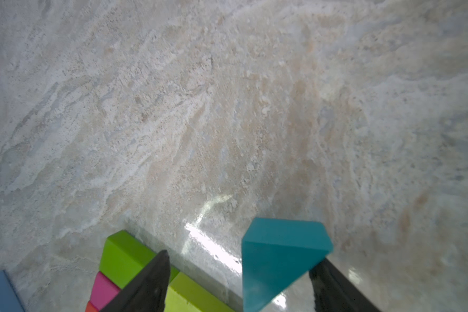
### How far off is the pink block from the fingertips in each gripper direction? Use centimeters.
left by 11.2 / down by 6.6 / forward by 2.0

